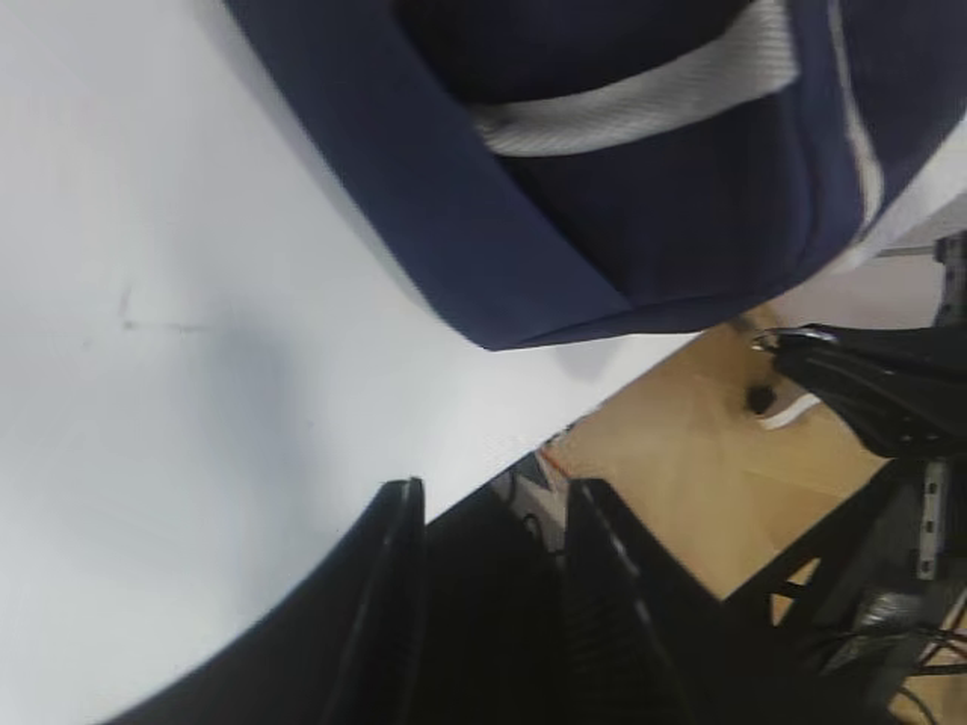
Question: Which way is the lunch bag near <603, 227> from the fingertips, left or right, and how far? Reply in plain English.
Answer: In the left-right direction, the lunch bag near <603, 227> is displaced from the claw by 3.5 centimetres right.

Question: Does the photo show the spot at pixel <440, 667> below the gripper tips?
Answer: Yes.

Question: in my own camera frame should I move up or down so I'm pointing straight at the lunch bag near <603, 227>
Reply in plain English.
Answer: In the wrist camera image, pointing straight at the lunch bag near <603, 227> requires the gripper to move up.

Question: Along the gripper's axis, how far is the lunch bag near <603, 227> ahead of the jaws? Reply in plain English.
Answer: The forward offset of the lunch bag near <603, 227> from the gripper's fingertips along the gripper's pointing direction is 13.3 centimetres.

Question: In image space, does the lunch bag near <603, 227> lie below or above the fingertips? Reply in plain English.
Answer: The lunch bag near <603, 227> appears above the fingertips in the 2D image.

